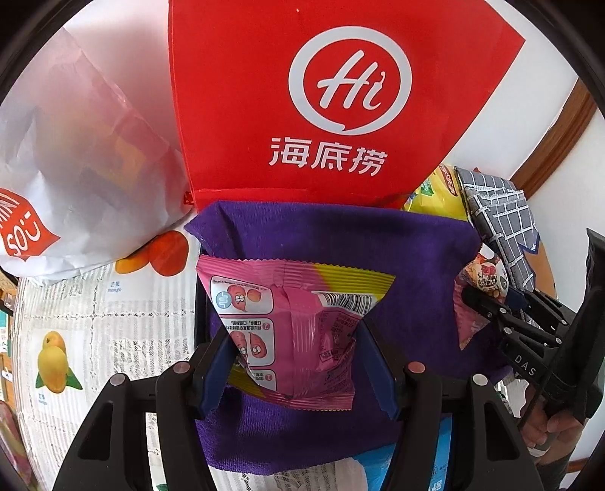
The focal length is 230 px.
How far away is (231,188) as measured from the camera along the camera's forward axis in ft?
0.609

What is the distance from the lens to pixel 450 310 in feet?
0.714

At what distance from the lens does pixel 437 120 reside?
13.4 cm

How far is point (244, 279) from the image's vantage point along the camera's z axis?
0.102 meters

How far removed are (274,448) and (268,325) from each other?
101 millimetres

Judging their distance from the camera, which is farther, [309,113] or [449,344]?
[449,344]

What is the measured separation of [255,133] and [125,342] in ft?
0.646

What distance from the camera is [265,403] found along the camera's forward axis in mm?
147

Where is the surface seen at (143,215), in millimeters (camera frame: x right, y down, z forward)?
(-135, -41, 166)

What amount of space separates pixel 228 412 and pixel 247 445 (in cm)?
2.7

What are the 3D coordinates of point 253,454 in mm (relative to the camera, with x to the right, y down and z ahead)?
(-28, 123, 109)

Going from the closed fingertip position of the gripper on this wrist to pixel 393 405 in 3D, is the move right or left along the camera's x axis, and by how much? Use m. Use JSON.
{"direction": "right", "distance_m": 0.031}

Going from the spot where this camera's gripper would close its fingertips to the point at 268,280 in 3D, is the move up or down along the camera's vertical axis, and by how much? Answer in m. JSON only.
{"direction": "up", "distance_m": 0.027}

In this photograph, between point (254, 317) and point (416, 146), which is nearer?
point (254, 317)

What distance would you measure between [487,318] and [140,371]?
0.290m

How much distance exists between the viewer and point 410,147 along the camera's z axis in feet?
0.529

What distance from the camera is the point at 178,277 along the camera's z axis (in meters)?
0.190

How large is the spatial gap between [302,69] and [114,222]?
174mm

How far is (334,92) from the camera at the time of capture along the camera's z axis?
0.118m

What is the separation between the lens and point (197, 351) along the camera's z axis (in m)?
0.081

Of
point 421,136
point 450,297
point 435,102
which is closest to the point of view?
point 435,102

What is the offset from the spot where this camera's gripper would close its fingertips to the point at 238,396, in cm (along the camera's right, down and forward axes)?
(-4.3, 6.3, 1.4)

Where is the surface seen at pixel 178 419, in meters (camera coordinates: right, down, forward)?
(-0.033, 0.044, 0.047)

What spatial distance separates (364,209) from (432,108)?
0.120m

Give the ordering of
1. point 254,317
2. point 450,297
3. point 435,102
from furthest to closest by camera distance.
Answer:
point 450,297 → point 435,102 → point 254,317

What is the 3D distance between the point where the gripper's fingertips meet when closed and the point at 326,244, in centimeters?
11.2

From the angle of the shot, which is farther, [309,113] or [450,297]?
[450,297]
